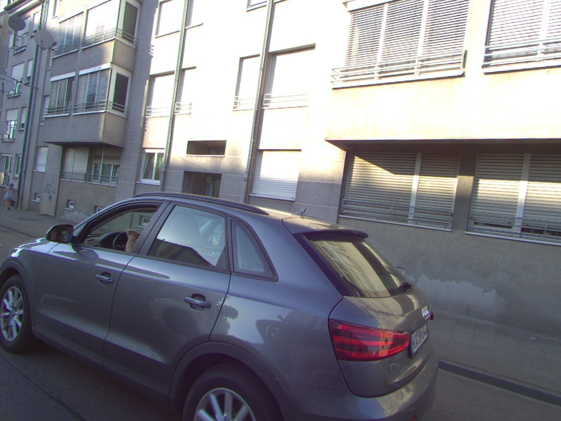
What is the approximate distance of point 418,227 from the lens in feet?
23.8

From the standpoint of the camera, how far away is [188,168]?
11771mm

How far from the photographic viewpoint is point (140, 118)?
13731 millimetres

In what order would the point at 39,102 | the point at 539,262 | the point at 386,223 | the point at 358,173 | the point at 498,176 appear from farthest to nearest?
the point at 39,102 > the point at 358,173 > the point at 386,223 > the point at 498,176 > the point at 539,262

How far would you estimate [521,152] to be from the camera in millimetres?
6302

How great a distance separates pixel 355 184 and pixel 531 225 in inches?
142

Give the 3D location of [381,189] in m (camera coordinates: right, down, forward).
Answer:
(2.32, -0.47, 7.90)

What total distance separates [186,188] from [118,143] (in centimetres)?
424

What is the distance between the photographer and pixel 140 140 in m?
13.6

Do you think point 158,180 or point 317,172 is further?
point 158,180

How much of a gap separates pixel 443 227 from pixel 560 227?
1.92 meters

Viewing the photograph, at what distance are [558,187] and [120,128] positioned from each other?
46.5 ft

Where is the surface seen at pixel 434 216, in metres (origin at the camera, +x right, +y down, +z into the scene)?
(3.19, 0.12, 7.04)

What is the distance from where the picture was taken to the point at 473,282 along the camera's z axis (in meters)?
6.52

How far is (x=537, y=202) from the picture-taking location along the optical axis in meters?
6.14

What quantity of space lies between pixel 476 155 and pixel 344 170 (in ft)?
9.29

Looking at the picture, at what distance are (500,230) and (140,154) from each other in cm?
1221

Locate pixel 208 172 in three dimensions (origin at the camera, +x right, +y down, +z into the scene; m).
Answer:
(-2.27, -1.15, 11.15)

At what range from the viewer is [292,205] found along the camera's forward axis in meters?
9.22

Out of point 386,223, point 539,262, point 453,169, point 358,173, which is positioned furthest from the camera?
point 358,173

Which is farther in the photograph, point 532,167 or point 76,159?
point 76,159

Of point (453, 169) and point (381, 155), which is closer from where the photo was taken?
point (453, 169)

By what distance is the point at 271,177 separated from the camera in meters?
9.80
